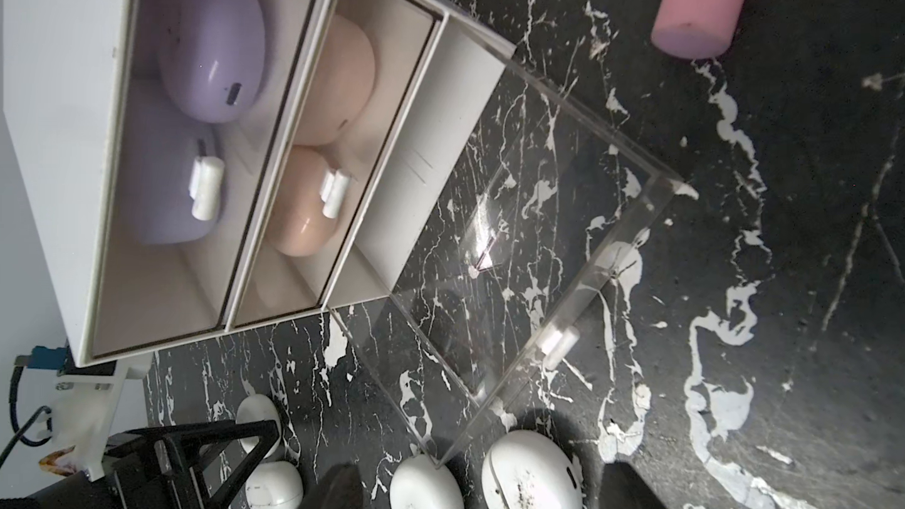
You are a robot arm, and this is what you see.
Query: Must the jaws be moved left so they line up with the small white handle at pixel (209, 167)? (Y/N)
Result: Y.
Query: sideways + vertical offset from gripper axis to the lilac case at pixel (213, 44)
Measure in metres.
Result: The alignment correction needed for the lilac case at pixel (213, 44) in the gripper's frame is 0.084 metres left and 0.081 metres up.
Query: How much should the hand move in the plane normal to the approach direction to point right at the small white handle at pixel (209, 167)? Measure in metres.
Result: It's 0.091 metres left and 0.047 metres up in the gripper's frame.
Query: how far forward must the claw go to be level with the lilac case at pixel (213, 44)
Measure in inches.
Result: About 3.1 inches along the axis.
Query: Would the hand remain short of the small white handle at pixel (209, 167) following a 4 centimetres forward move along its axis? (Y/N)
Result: Y.
